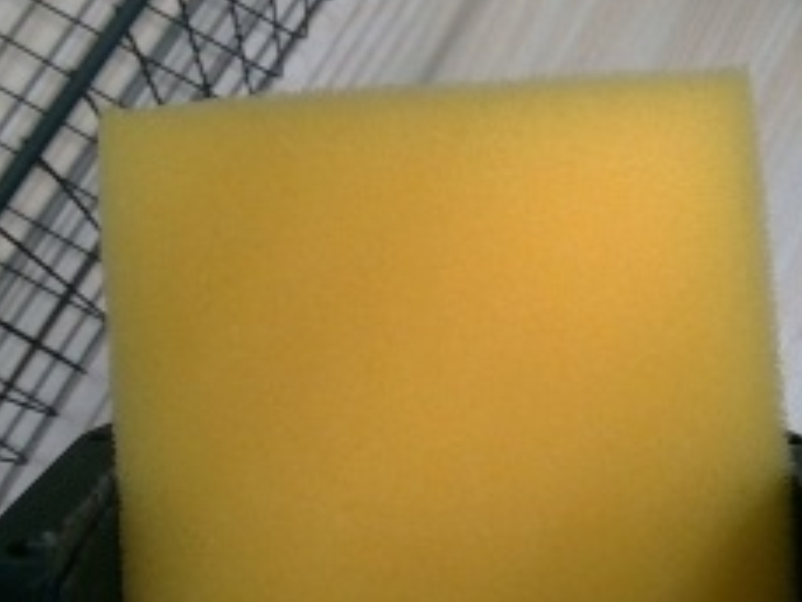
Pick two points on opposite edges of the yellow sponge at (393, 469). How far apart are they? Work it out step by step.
Actual span ≈ 6.9 cm
Opposite edges: (121, 485), (782, 447)
Span in the image = √((782 - 121)² + (485 - 447)²) = 662 px
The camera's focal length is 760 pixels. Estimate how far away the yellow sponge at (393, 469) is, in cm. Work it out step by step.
Distance from the camera = focal length × actual span / span in the image = 760 × 6.9 / 662 = 7.9 cm
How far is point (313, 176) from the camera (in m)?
0.076
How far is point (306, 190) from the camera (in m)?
0.076
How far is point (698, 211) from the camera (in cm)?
7.7
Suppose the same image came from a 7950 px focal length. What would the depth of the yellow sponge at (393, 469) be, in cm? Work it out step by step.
Distance from the camera = focal length × actual span / span in the image = 7950 × 6.9 / 662 = 82.9 cm
